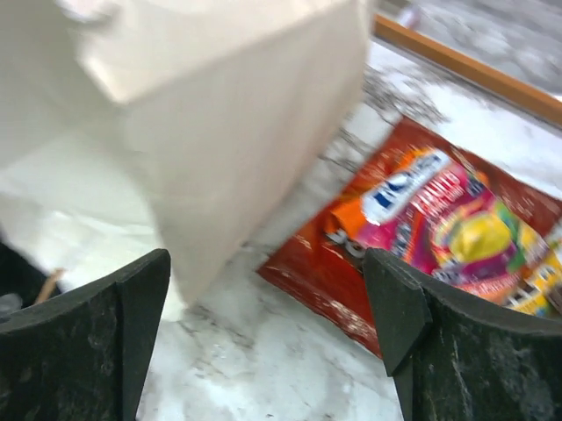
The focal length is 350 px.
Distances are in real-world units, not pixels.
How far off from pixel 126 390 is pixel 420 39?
16.78 inches

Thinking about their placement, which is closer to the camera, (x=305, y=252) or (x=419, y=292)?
(x=419, y=292)

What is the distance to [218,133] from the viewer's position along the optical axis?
0.17 meters

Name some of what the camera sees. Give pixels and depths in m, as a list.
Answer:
- orange-red packet (439, 228): 0.245 m

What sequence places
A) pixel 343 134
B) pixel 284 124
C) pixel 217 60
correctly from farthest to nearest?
1. pixel 343 134
2. pixel 284 124
3. pixel 217 60

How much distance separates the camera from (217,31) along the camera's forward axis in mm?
150

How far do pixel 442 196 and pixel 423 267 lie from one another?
54 mm

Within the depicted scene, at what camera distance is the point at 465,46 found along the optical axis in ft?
1.31

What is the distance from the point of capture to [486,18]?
1.349 ft

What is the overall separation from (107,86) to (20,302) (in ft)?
1.14

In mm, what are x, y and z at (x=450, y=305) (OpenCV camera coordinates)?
(40, 22, 82)

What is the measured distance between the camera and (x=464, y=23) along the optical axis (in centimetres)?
41.4

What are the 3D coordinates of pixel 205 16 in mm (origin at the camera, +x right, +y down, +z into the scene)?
(-33, -83, 145)

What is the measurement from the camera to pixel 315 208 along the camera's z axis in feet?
1.14

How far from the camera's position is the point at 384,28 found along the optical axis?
0.41 meters

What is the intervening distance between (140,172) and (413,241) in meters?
0.19

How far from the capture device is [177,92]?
0.14 m

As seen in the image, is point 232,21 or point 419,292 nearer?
point 419,292
